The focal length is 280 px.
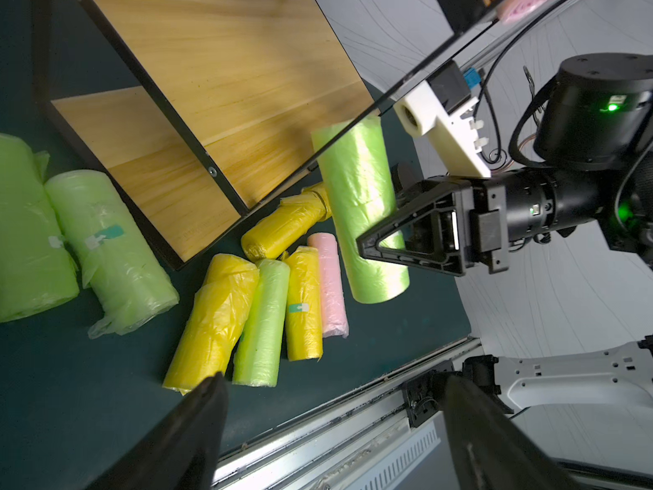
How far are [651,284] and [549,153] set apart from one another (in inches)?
24.31

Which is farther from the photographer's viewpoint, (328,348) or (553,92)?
(328,348)

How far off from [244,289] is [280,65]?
0.732 ft

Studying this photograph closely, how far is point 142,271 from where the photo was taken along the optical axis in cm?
26.1

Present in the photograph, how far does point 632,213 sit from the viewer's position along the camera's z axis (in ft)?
0.614

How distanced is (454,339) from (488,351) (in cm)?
15.6

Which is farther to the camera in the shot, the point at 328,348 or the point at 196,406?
the point at 328,348

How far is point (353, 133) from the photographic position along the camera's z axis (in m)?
0.186

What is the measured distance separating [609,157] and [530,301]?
0.652m

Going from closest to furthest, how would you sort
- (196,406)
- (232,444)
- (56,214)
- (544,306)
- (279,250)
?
(196,406) < (56,214) < (232,444) < (279,250) < (544,306)

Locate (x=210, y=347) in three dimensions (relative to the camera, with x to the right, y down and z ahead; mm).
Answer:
(-114, 94, 283)

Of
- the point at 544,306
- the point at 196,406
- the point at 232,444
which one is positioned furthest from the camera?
the point at 544,306

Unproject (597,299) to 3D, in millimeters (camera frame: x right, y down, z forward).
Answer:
(609, 113, 608)

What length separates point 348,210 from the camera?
0.664ft

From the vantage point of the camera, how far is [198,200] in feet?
1.174

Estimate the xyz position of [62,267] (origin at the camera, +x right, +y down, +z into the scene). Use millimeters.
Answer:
(-213, 17, 234)

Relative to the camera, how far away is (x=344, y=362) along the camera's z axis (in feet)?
1.474

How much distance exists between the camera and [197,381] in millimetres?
271

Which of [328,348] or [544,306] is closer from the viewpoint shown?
[328,348]

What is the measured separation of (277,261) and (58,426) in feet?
0.760

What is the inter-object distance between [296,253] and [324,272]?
0.053 m

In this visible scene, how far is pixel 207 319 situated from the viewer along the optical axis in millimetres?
291

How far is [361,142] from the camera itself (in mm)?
188
